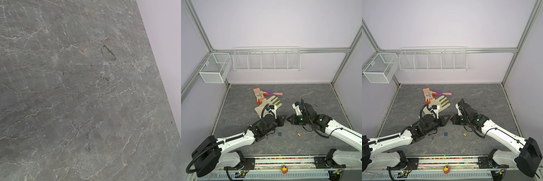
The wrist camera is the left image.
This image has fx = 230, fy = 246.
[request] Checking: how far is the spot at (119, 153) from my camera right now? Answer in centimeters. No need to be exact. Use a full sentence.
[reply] From the viewpoint of this photo, the spot at (119, 153) is 40 cm away.
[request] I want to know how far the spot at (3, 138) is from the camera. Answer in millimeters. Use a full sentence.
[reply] Looking through the camera, the spot at (3, 138) is about 268 mm away.
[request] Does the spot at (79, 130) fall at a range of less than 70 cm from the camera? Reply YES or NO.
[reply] YES
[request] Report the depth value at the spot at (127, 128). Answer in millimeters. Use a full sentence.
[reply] Along the camera's viewing axis, the spot at (127, 128) is 442 mm out.
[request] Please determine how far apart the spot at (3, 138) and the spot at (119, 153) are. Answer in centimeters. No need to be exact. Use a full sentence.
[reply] As the crow flies, the spot at (3, 138) to the spot at (119, 153) is 20 cm.
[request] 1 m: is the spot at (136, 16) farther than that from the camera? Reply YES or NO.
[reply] NO
